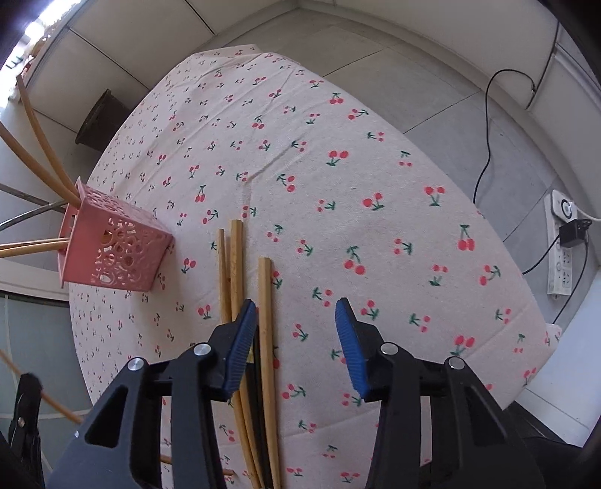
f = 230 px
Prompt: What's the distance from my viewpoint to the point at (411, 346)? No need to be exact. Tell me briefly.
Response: In camera coordinates, the point at (411, 346) has a depth of 12 centimeters.

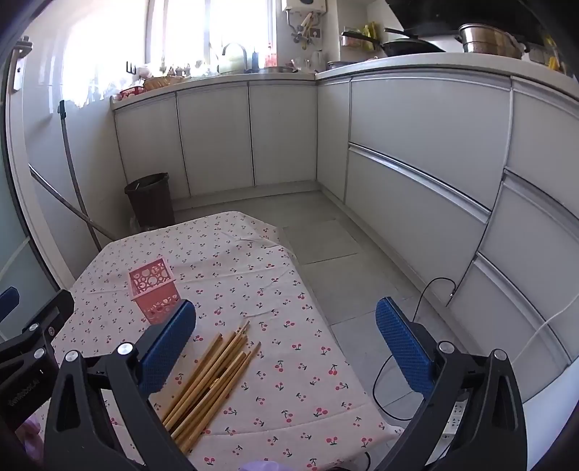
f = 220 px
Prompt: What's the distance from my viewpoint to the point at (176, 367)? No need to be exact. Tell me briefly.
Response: In camera coordinates, the point at (176, 367) has a depth of 27 centimeters.

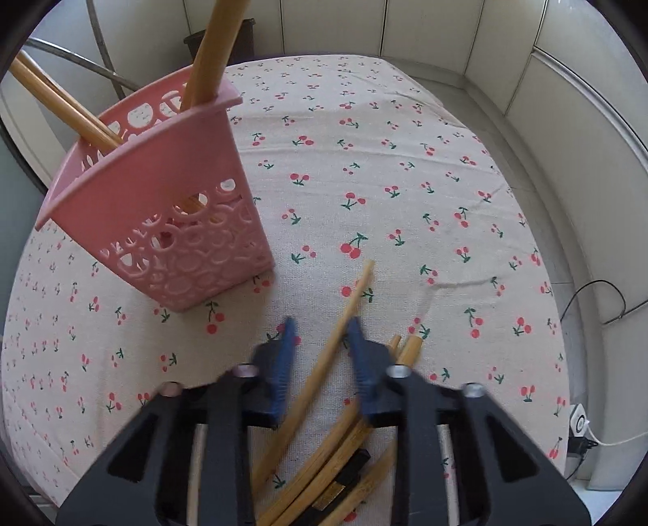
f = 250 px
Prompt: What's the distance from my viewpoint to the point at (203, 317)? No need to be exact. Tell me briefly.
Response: In camera coordinates, the point at (203, 317) has a depth of 13 centimeters.

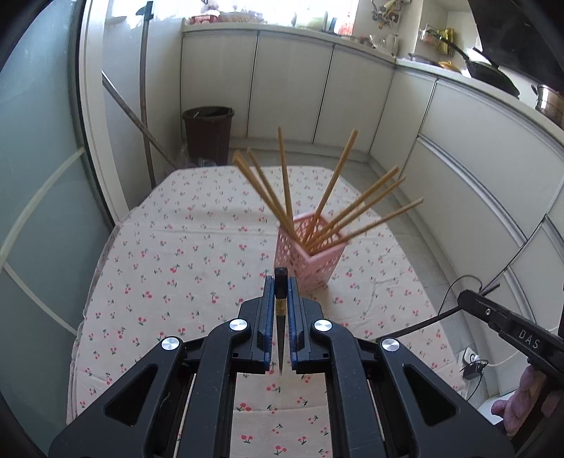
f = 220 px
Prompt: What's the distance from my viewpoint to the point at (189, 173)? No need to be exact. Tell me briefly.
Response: In camera coordinates, the point at (189, 173) has a depth of 54 centimeters.

